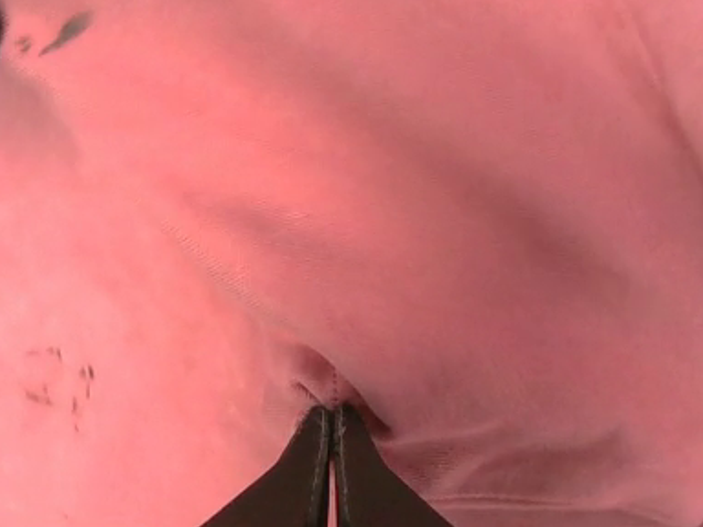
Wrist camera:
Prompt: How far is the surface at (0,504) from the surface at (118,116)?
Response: 0.134 meters.

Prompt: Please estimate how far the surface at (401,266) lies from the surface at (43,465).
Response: 0.136 meters.

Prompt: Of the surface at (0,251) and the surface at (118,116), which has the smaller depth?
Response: The surface at (118,116).

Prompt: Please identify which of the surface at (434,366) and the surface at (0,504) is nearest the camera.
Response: The surface at (434,366).

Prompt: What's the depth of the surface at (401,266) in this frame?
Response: 0.162 meters.

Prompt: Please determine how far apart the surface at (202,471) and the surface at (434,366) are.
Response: 0.080 meters.

